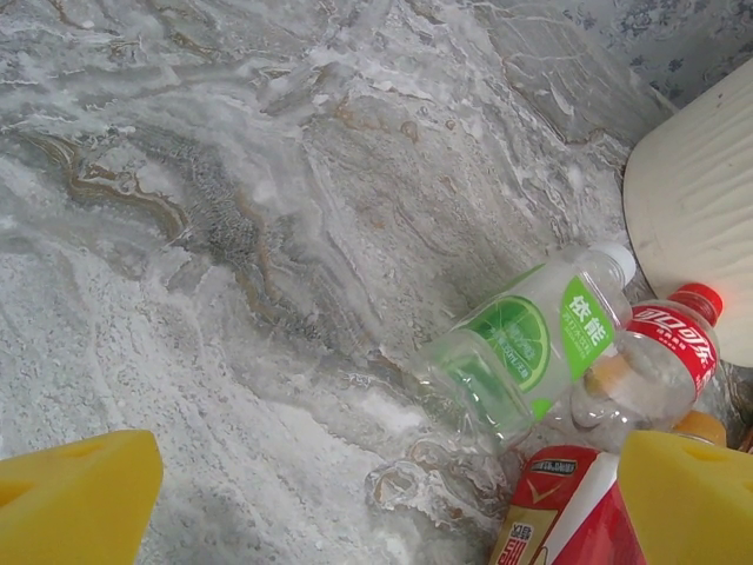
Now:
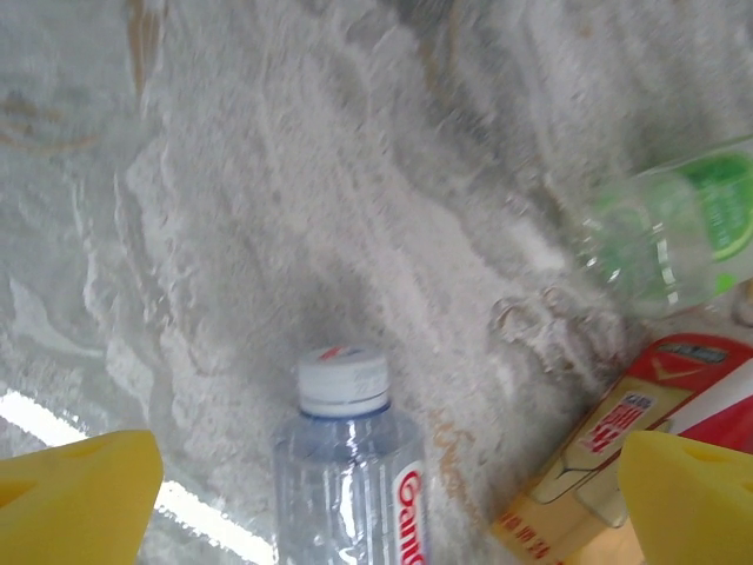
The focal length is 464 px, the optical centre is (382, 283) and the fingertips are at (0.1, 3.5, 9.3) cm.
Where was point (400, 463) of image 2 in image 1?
out of view
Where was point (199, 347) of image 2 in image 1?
out of view
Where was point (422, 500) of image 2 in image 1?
out of view
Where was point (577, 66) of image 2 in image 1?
[380, 251]
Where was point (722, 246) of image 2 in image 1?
[526, 377]
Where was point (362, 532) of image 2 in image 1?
out of view
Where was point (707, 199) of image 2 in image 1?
[498, 343]
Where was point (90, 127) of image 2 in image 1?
out of view
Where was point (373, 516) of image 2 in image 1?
out of view
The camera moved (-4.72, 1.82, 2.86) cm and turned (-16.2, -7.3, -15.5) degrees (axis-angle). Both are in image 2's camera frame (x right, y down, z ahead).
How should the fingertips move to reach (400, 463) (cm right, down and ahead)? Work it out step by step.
In image 1: out of view, so can't triangulate
Depth by eye ≈ 15.1 cm
Right of the camera = (x - centre x) · depth / focal length = (400 - 382) · 15.1 / 464 = 0.6 cm
Down from the camera = (y - centre y) · depth / focal length = (463 - 283) · 15.1 / 464 = 5.9 cm
Offset = (right, down, depth) - fingertips = (0.6, 5.9, 15.1) - (0.1, 3.5, 9.3) = (0.5, 2.4, 5.8) cm
Would closing now pinch that exact spot? no
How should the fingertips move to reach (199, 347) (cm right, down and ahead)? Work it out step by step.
In image 1: out of view, so can't triangulate
Depth by eye ≈ 17.6 cm
Right of the camera = (x - centre x) · depth / focal length = (199 - 382) · 17.6 / 464 = -6.9 cm
Down from the camera = (y - centre y) · depth / focal length = (347 - 283) · 17.6 / 464 = 2.4 cm
Offset = (right, down, depth) - fingertips = (-6.9, 2.4, 17.6) - (0.1, 3.5, 9.3) = (-7.0, -1.1, 8.3) cm
Would closing now pinch that exact spot? no
